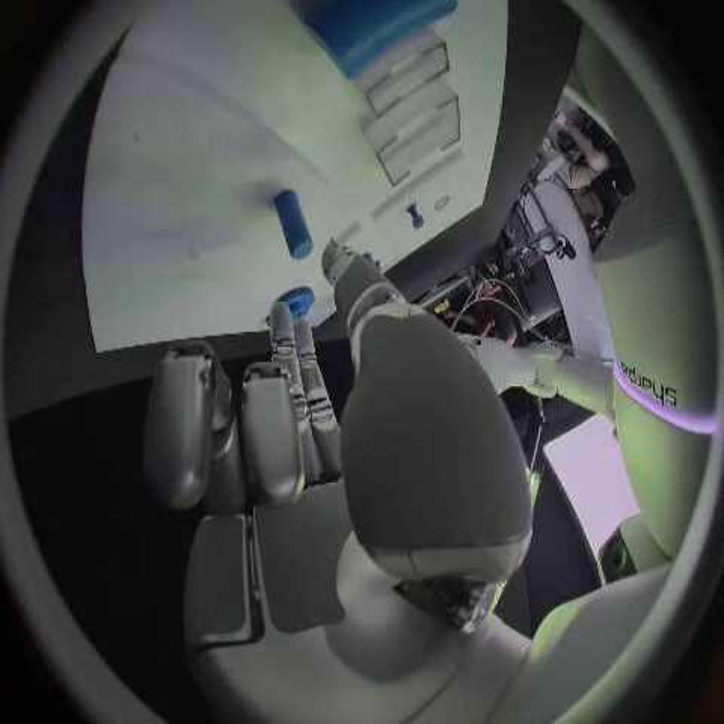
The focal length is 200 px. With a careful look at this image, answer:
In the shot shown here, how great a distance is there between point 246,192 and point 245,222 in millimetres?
24

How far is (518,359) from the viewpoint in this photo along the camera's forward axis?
0.437m

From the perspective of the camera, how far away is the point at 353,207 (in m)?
0.177

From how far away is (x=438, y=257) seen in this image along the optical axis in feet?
1.426

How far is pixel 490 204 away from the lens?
0.289 metres

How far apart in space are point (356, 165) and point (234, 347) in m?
0.296

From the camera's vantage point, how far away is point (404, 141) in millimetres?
109

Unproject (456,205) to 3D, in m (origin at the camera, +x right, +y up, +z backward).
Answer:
(0.147, 0.184, -0.249)

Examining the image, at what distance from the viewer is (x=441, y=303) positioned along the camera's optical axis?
2.079 meters

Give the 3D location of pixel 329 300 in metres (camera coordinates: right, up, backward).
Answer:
(-0.050, 0.085, -0.355)

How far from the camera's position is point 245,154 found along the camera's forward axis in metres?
0.085

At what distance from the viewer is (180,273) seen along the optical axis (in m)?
0.122

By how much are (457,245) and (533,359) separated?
32.8 centimetres

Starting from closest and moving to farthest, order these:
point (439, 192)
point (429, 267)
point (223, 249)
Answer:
point (223, 249) < point (439, 192) < point (429, 267)

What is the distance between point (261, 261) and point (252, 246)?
0.023 meters

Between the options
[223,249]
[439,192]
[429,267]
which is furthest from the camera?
[429,267]

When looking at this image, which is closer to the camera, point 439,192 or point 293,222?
point 293,222

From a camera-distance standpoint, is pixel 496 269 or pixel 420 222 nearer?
pixel 420 222

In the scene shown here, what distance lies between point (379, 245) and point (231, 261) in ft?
0.613

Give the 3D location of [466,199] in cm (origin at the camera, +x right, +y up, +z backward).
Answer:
(16.3, 19.2, -24.3)

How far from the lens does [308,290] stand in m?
0.275

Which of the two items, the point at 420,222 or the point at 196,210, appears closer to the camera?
the point at 196,210

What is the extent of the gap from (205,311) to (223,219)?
10.8 cm
